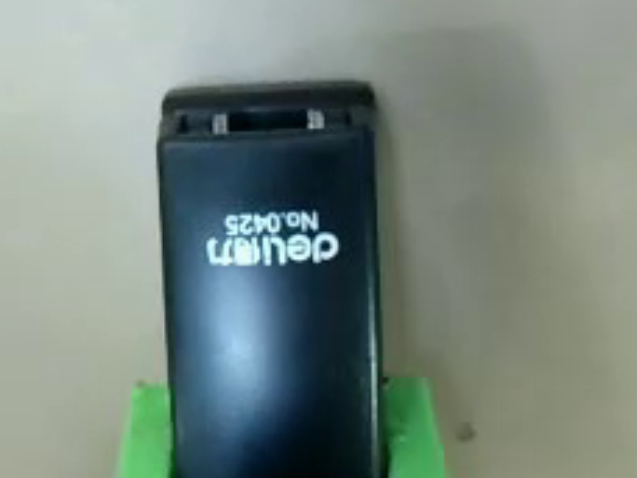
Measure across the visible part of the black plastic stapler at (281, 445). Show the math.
Real size ≈ 2.7 cm
Edges: (171, 449), (383, 443)
Size in pixels = √((383 − 171)² + (449 − 443)²) = 212 px
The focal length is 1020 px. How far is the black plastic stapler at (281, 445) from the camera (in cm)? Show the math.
Depth = focal length × real size ÷ size in pixels = 1020 × 2.7 ÷ 212 = 13.0 cm
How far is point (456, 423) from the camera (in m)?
0.17
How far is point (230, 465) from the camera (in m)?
0.12
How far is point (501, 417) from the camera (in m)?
0.17
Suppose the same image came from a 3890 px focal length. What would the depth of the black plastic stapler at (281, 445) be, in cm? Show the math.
Depth = focal length × real size ÷ size in pixels = 3890 × 2.7 ÷ 212 = 49.5 cm
